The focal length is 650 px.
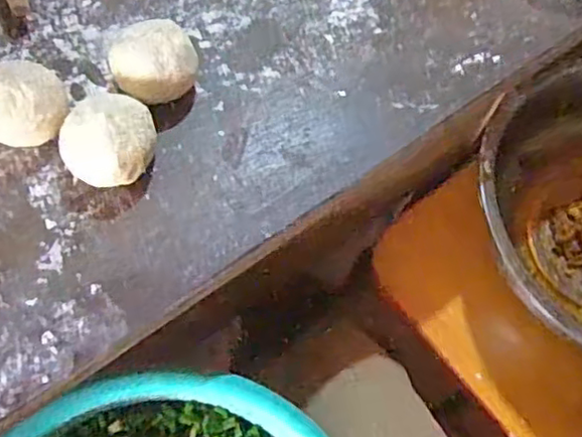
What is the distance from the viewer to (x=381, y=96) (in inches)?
17.82

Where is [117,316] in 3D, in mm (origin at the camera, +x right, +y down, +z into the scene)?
(-101, 55, 376)

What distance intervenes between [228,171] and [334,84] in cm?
10.2

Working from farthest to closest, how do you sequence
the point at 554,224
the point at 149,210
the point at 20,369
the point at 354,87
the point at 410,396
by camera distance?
the point at 554,224 > the point at 410,396 > the point at 354,87 > the point at 149,210 > the point at 20,369

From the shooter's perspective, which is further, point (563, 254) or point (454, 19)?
point (563, 254)

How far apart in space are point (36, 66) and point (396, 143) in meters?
0.24

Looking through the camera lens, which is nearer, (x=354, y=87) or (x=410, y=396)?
(x=354, y=87)

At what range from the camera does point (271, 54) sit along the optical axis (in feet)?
1.52

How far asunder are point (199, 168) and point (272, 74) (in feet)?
0.30

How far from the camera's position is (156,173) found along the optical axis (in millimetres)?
414

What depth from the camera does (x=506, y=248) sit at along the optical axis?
504 millimetres

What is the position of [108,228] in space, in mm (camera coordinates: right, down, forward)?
(-113, 5, 399)

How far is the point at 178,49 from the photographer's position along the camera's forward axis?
412 millimetres

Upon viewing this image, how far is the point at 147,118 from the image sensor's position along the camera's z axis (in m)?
0.40

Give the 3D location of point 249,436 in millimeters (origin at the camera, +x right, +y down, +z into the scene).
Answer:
(-31, 155, 483)

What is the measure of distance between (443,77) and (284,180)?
14.2 cm

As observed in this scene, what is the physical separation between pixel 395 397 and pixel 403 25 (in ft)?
0.96

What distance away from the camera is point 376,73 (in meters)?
0.46

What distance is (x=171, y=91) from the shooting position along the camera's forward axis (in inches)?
16.18

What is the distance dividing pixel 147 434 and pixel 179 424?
24 mm

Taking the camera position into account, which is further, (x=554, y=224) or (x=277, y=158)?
(x=554, y=224)

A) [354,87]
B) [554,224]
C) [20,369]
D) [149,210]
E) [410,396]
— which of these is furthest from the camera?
[554,224]

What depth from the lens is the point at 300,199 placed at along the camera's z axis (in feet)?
1.37
